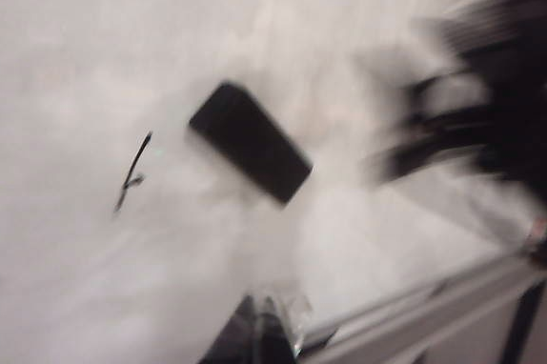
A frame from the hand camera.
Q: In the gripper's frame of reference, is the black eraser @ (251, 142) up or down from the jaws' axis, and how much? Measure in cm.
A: down by 11.2 centimeters
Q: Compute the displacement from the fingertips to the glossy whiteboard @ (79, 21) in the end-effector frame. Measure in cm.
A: left by 13.2 centimeters, up by 0.9 centimeters, forward by 21.3 centimeters
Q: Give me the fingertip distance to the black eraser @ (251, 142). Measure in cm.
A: 29.3 centimeters
